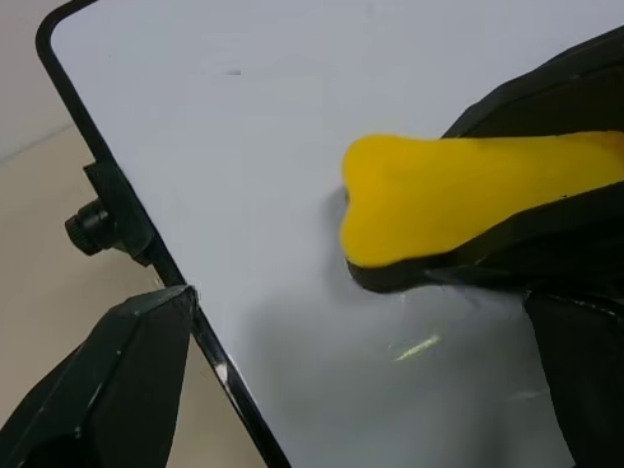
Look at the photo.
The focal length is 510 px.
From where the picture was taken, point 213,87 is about 144 mm away.
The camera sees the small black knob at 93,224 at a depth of 128 mm.
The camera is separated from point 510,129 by 114 mm.
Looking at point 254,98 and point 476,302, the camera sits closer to point 476,302.
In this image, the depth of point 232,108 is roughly 141 mm.
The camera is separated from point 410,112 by 137 mm.
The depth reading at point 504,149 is 115 mm.
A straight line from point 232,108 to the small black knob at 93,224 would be 48 mm long.
